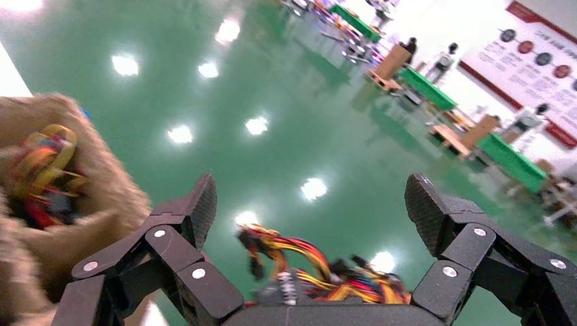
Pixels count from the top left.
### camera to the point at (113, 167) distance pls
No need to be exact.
328 mm

